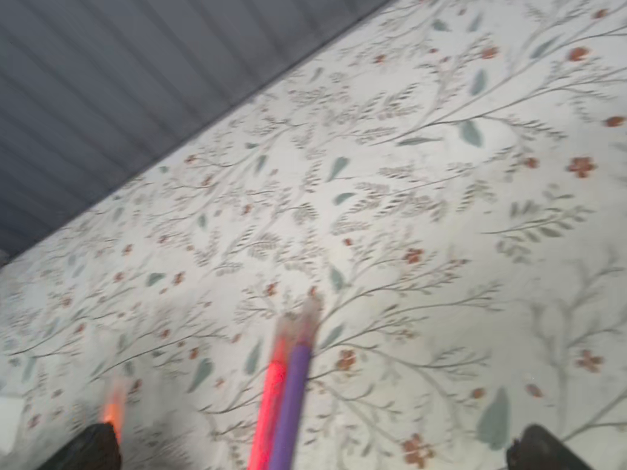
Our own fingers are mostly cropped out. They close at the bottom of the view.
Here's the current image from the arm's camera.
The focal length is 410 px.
How far from the tips of my gripper is the purple pen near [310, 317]? In mm, please. Answer in JSON.
Answer: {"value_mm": 240}
